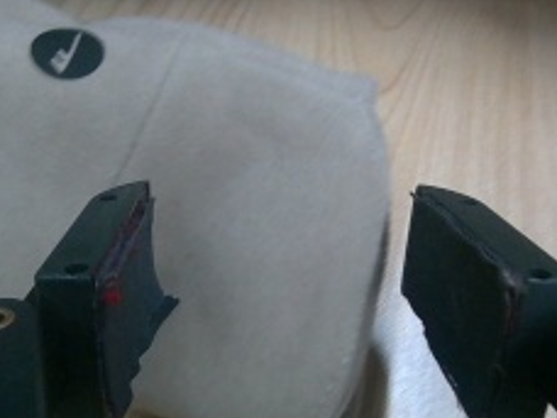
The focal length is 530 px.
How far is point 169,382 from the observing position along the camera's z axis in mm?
94

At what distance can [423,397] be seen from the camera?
0.370ft

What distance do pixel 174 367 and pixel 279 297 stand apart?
2.5cm

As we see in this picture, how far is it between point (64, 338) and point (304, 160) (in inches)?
2.98

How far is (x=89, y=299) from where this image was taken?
6.2 centimetres

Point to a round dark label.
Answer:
(69,52)

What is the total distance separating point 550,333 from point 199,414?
0.191ft

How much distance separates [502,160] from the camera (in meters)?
0.152

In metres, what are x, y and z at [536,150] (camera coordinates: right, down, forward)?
(0.072, -0.017, 0.156)

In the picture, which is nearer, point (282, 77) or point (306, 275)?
point (306, 275)

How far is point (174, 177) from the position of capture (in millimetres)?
119

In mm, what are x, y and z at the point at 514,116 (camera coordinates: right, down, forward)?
(69, -27, 162)

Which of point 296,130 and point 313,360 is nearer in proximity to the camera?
point 313,360

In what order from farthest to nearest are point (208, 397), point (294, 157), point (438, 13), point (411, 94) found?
point (438, 13)
point (411, 94)
point (294, 157)
point (208, 397)

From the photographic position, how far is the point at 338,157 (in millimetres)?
128

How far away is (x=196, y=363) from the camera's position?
0.315 ft

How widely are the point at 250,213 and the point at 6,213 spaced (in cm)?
5.2

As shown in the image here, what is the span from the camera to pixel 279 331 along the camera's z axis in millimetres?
102
